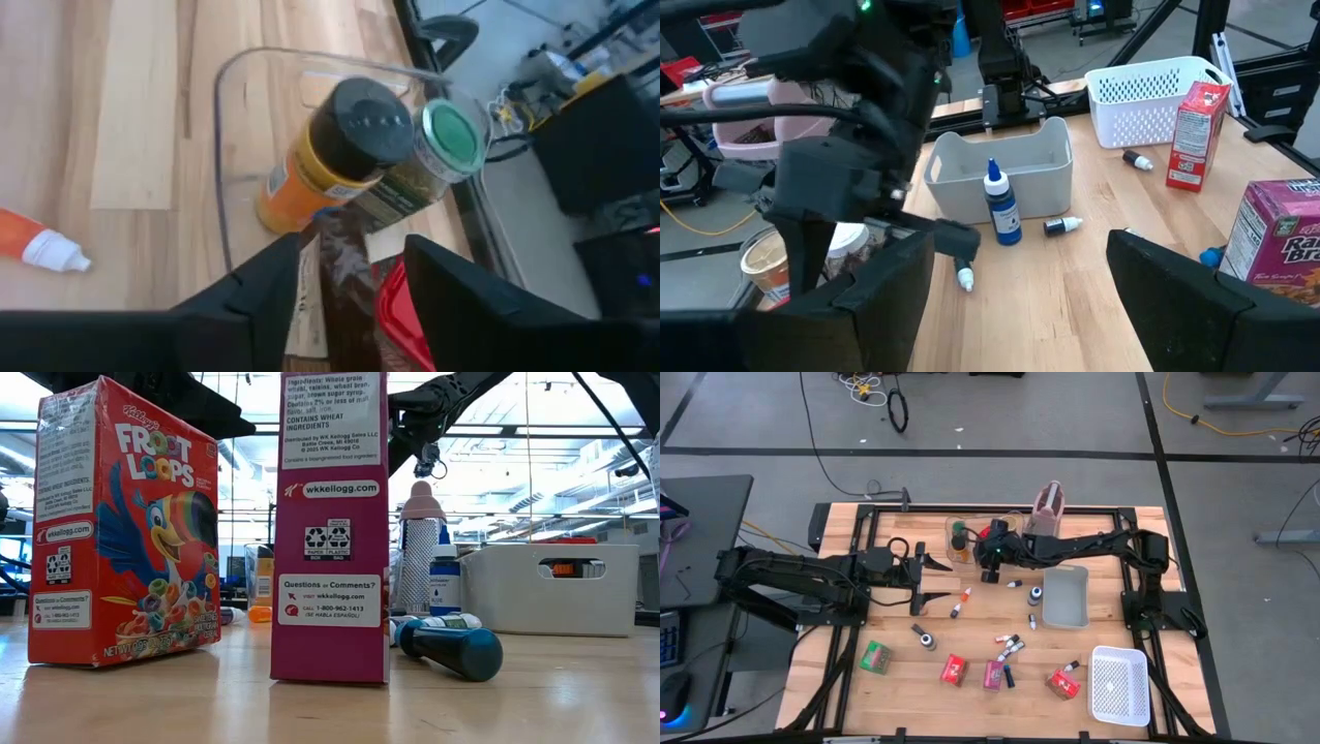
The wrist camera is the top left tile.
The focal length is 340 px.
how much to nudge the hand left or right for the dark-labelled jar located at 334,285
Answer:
Left: 0.8 cm
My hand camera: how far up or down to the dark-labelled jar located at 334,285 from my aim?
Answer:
Down: 2.3 cm
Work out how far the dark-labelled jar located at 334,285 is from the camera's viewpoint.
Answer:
12.6 cm
